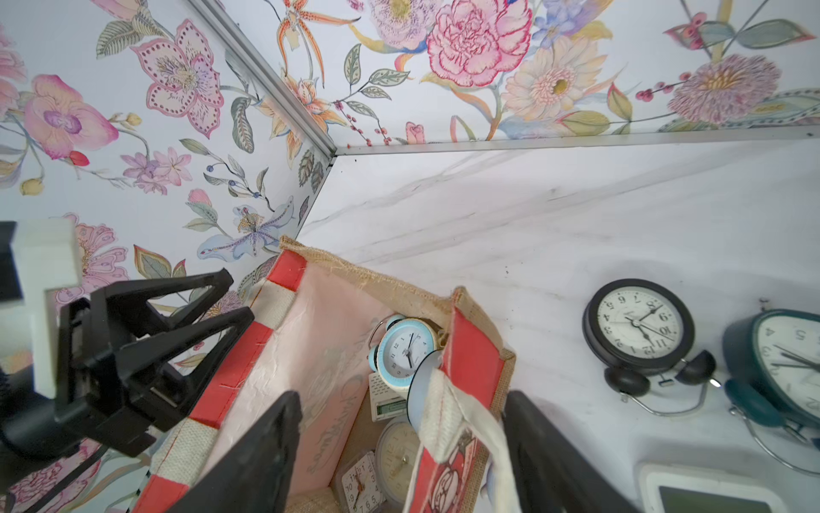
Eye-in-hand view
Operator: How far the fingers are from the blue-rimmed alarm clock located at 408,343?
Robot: approximately 0.258 metres
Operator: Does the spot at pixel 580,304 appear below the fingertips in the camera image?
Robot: no
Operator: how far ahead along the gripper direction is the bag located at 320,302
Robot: approximately 0.176 metres
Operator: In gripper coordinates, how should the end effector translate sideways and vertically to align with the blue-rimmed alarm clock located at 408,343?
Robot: right by 0.007 metres, then down by 0.164 metres
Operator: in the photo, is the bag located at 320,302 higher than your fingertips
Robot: yes
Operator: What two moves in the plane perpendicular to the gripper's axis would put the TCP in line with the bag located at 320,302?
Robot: left by 0.084 metres, then down by 0.091 metres
